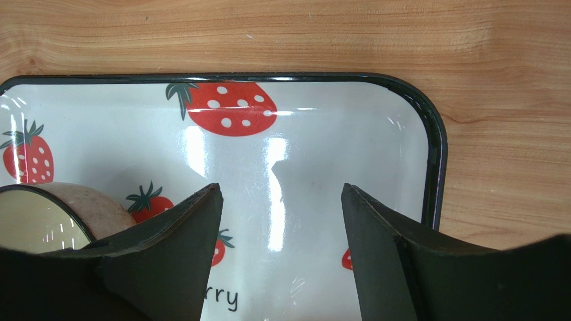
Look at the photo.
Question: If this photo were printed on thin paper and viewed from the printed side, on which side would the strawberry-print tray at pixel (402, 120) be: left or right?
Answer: Right

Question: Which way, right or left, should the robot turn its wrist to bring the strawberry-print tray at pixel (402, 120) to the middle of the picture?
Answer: Right

